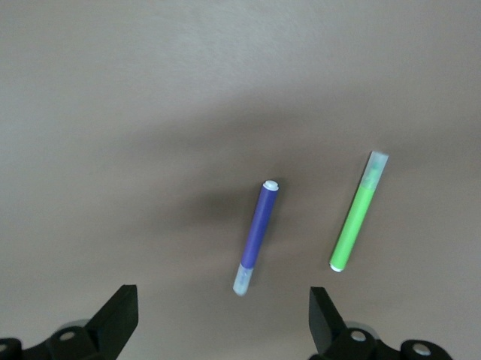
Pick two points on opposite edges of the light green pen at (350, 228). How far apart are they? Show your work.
Real span ≈ 13.1 cm
Edge pixels: (334, 270), (380, 153)
Apparent span = √((380 - 334)² + (270 - 153)²) = 126 px
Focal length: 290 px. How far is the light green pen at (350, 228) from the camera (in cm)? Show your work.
Distance from the camera = focal length · real span / apparent span = 290 · 13.1 / 126 = 30.2 cm
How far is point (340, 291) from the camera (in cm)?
33.5
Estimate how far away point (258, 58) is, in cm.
24.9
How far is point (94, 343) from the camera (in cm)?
11.1
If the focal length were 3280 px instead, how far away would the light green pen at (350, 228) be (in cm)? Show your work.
Distance from the camera = focal length · real span / apparent span = 3280 · 13.1 / 126 = 341.0 cm
